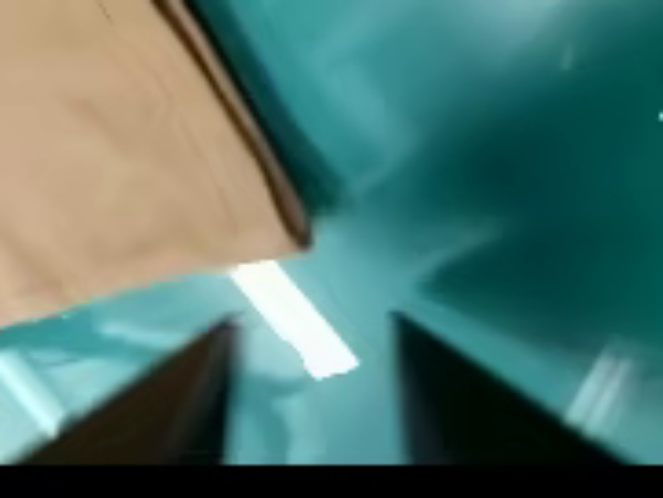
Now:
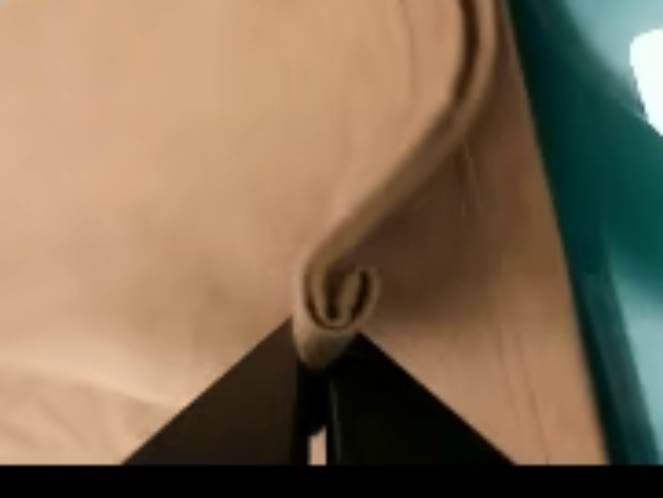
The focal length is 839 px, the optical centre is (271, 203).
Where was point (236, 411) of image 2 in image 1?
on the gripper
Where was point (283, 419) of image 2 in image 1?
on the gripper
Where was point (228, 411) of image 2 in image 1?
on the gripper
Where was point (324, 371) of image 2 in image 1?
on the gripper
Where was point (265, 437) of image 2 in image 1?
on the gripper
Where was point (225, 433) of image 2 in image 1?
on the gripper
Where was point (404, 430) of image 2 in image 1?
on the gripper
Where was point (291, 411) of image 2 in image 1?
on the gripper
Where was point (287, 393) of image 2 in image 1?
on the gripper
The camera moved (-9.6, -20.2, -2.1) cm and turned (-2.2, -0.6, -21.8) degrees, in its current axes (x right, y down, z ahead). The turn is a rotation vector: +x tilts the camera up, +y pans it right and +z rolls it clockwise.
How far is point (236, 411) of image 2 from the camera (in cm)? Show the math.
Match in image 1: it moves with the camera, so can't triangulate
Depth ~ 11.9 cm
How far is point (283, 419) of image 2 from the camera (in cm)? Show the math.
Match in image 1: it moves with the camera, so can't triangulate
Depth ~ 12.0 cm
